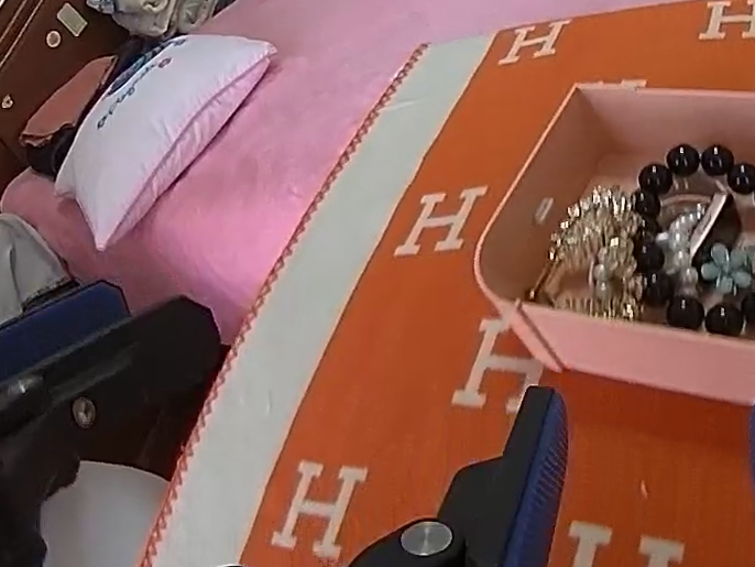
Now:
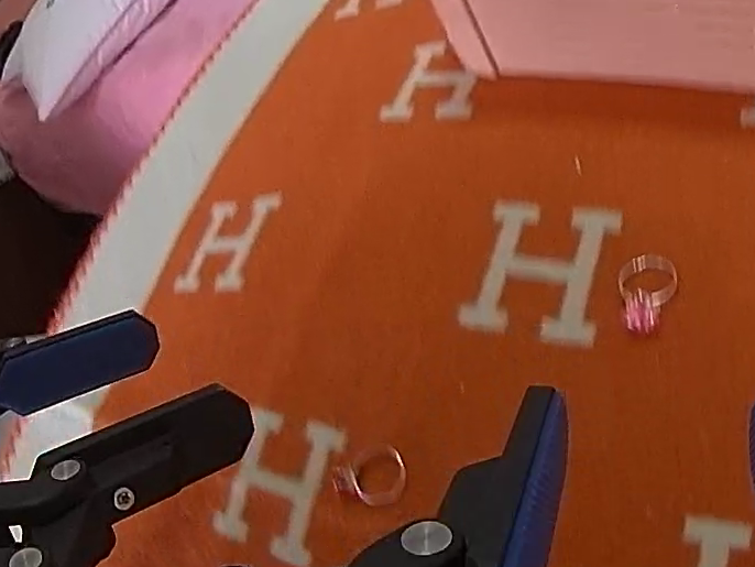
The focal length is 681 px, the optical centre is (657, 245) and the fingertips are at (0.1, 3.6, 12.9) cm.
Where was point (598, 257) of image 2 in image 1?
out of view
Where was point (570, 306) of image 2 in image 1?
out of view
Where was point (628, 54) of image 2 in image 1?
[688, 380]
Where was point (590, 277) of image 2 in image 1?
out of view
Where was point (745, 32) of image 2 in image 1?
out of view
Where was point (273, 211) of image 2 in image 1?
[360, 485]
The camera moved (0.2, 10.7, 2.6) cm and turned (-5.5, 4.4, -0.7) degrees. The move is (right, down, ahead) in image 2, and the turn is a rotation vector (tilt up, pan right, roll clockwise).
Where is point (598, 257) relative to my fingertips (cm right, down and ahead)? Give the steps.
In image 1: out of view, so can't triangulate
Depth by eye ≈ 23.3 cm
Right of the camera = (x − centre x) × depth ÷ focal length = (598 − 657) × 23.3 ÷ 681 = -2.0 cm
Down from the camera = (y − centre y) × depth ÷ focal length = (257 − 245) × 23.3 ÷ 681 = 0.4 cm
From the fingertips = (right, down, depth) − fingertips = (-2.0, 0.4, 23.3) − (0.1, 3.6, 12.9) = (-2.1, -3.2, 10.4) cm
If I closed now, would that point be between the fingertips? no
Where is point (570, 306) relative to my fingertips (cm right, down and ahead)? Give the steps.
In image 1: out of view, so can't triangulate
Depth by eye ≈ 22.3 cm
Right of the camera = (x − centre x) × depth ÷ focal length = (570 − 657) × 22.3 ÷ 681 = -2.8 cm
Down from the camera = (y − centre y) × depth ÷ focal length = (306 − 245) × 22.3 ÷ 681 = 2.0 cm
From the fingertips = (right, down, depth) − fingertips = (-2.8, 2.0, 22.3) − (0.1, 3.6, 12.9) = (-2.9, -1.6, 9.4) cm
If I closed now, would that point be between the fingertips? no
